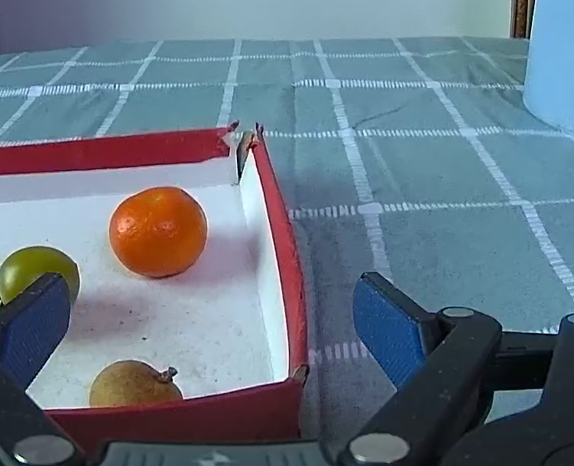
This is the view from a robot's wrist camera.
Prompt: Measure point column 310, row 177 to point column 504, row 202, straight line.
[A] 116 millimetres [B] 75 millimetres [C] 48 millimetres
Response: A

Prompt: I want to know how far point column 310, row 177 is from the camera.
[A] 184 millimetres [B] 1151 millimetres [C] 625 millimetres [D] 339 millimetres
Response: D

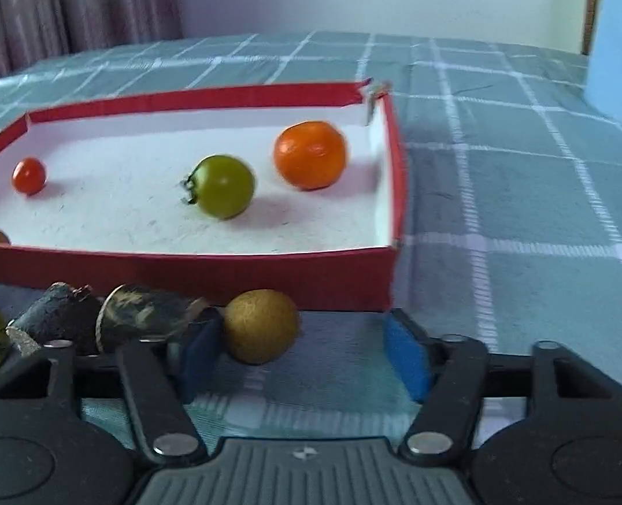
Prompt: Measure point column 469, row 365 to point column 573, row 204, straight line.
[A] 313 millimetres [B] 202 millimetres
Response: B

Prompt: I want to know how far point column 347, row 317 is from the camera.
[A] 180 millimetres [B] 99 millimetres
Response: A

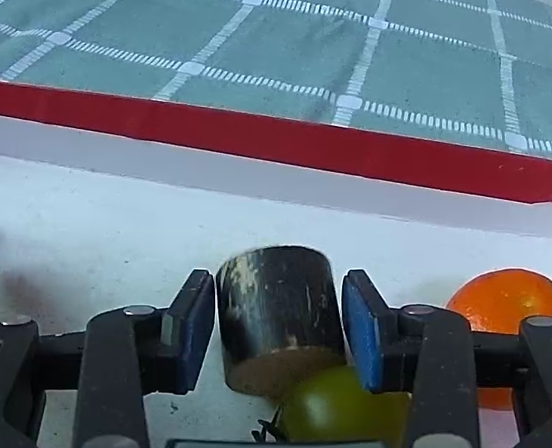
Prompt: Measure point column 501, row 357 to point column 284, row 394, straight line.
[A] 58 millimetres [B] 17 millimetres [C] 32 millimetres
Response: A

Prompt: I want to know how far point column 81, row 227 is from the camera.
[A] 282 millimetres [B] 199 millimetres
Response: B

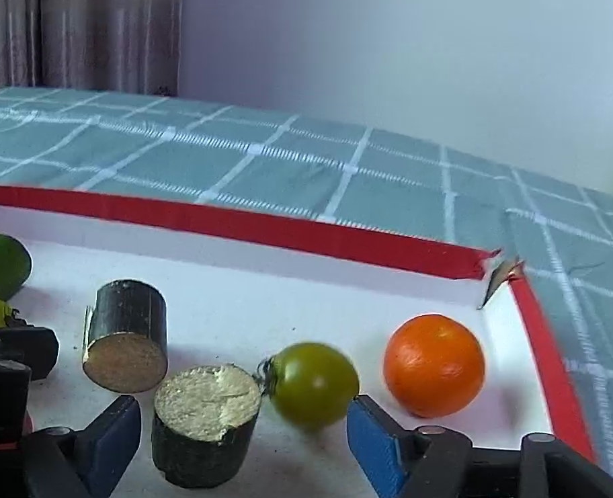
Prompt: Measure point column 221, row 168 to point column 433, row 100, straight line.
[A] 1142 millimetres [B] 755 millimetres [C] 330 millimetres [D] 499 millimetres
Response: B

Prompt: I want to know how far point column 264, row 273 is from the camera.
[A] 886 millimetres [B] 273 millimetres [C] 598 millimetres [D] 404 millimetres
Response: B

